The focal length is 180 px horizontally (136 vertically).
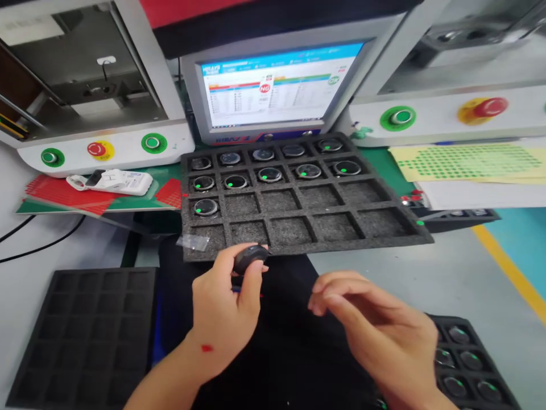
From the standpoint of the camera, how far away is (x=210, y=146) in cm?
41.1

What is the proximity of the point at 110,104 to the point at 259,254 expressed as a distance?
514mm

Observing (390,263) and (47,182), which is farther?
(390,263)

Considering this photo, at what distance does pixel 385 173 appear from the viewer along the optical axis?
0.448m

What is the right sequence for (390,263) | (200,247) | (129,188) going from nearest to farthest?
(200,247), (129,188), (390,263)

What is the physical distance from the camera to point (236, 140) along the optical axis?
0.409m

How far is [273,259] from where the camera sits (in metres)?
0.357

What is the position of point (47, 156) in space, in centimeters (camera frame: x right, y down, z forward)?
(-49.0, -14.6, 27.0)

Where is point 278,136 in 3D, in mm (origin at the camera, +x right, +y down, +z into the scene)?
(10, -200, 428)

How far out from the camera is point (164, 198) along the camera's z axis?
341 millimetres

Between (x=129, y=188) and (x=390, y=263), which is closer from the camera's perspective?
(x=129, y=188)

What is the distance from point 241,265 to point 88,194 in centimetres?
42.4

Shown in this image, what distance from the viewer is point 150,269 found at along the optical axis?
422 mm

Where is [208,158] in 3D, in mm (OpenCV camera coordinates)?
(-136, -138, 380)

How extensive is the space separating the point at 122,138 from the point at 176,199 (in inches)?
8.77

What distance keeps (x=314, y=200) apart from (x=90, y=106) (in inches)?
21.89

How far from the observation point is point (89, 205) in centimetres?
30.2

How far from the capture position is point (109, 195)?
320mm

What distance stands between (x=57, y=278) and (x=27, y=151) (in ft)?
1.530

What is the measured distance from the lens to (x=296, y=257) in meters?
0.405

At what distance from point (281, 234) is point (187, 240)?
0.156 m

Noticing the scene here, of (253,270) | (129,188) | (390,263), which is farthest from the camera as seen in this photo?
(390,263)

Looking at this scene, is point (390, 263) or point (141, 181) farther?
point (390, 263)
